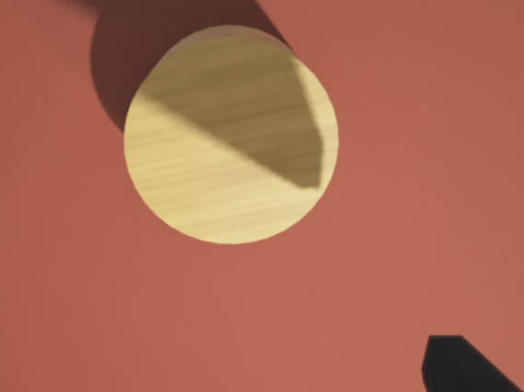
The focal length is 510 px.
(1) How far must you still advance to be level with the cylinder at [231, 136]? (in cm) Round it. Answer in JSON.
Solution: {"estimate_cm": 4}
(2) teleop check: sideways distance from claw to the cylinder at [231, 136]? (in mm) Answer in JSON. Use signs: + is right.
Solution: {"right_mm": 12}
